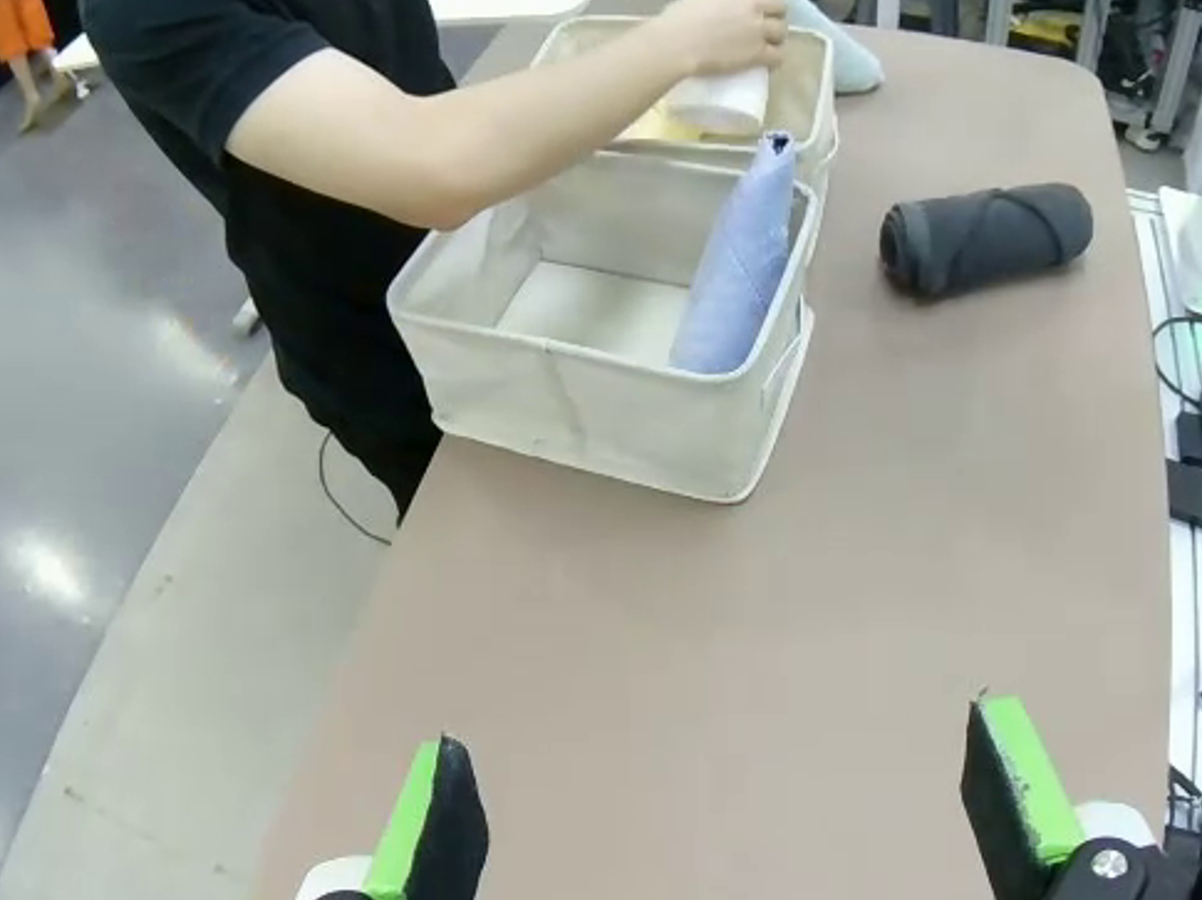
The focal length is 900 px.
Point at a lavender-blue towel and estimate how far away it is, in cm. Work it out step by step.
Pixel: (734, 259)
Edges: (709, 242), (784, 267)
Size in pixels = √((784 - 709)² + (267 - 242)²) = 79 px
Actual size ≈ 5.8 cm
Distance from the camera = focal length × actual size / size in pixels = 900 × 5.8 / 79 = 66.1 cm
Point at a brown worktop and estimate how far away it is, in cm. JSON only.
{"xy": [658, 626], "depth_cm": 62.7}
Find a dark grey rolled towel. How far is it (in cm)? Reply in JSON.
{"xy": [982, 234], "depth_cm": 72.4}
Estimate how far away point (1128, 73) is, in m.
2.111
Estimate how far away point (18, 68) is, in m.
2.971
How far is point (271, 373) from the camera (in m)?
2.059
